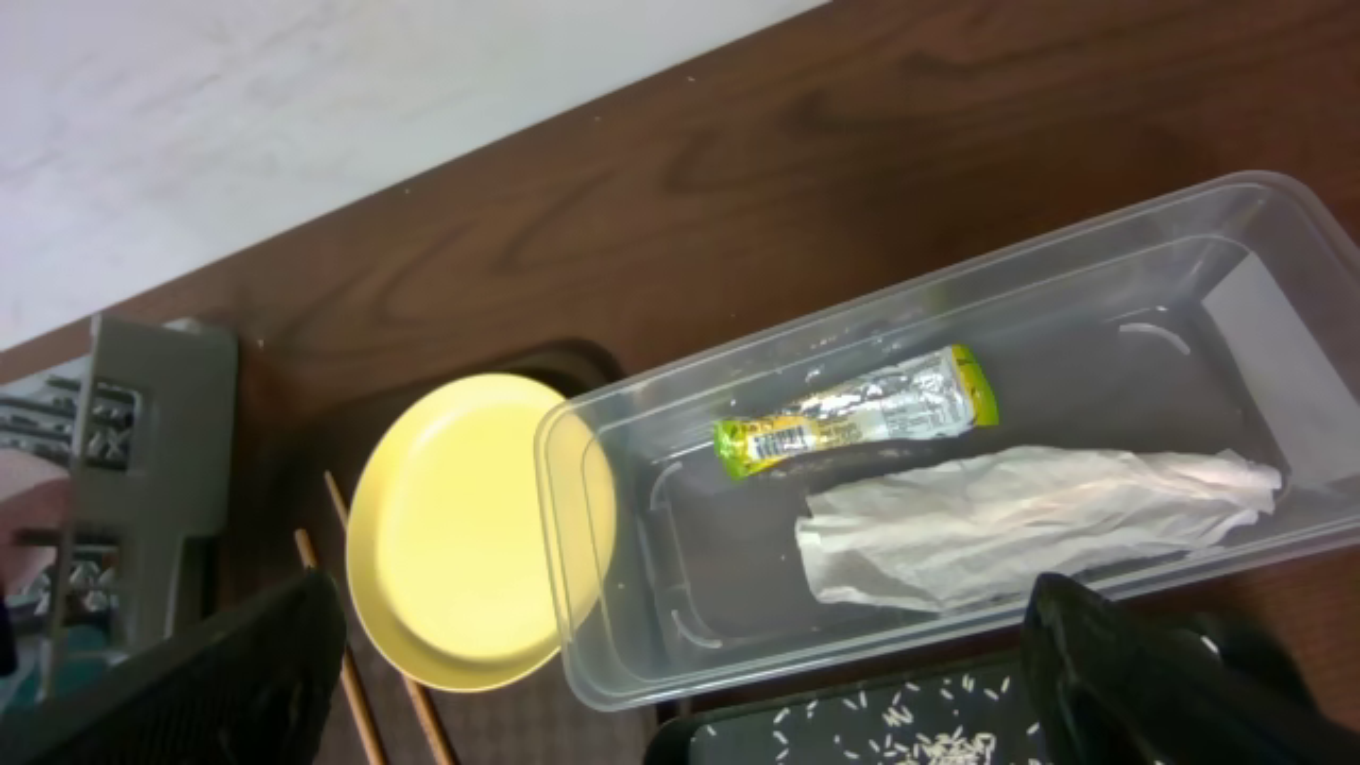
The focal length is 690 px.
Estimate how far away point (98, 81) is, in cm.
41.5
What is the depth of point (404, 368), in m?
0.489
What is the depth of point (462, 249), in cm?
50.2
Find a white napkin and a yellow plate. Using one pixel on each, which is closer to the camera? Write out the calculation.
White napkin: at (938, 538), depth ≈ 32.0 cm
Yellow plate: at (447, 559), depth ≈ 43.2 cm
Compare the depths: 32.0 < 43.2
Closer to the camera: white napkin
